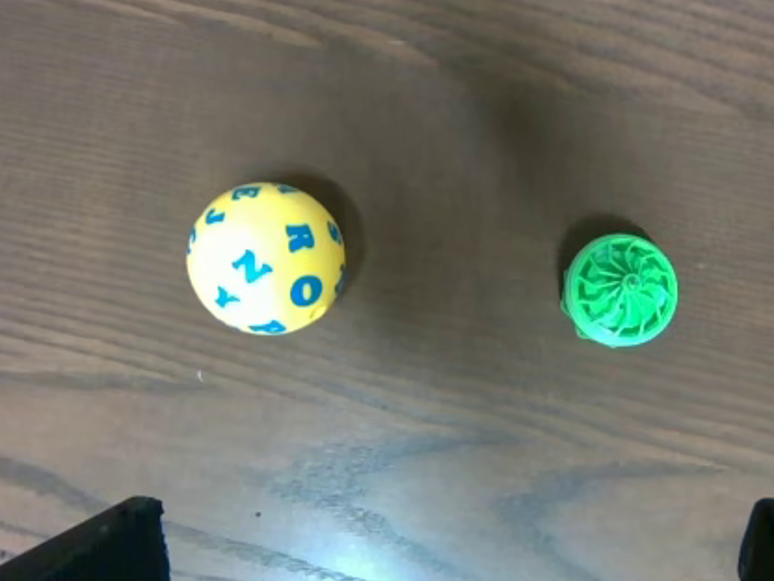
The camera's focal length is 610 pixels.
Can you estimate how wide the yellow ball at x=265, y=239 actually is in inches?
The yellow ball at x=265, y=239 is approximately 2.5 in in width.
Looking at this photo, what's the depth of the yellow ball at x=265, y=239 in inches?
The yellow ball at x=265, y=239 has a depth from the camera of 9.3 in.
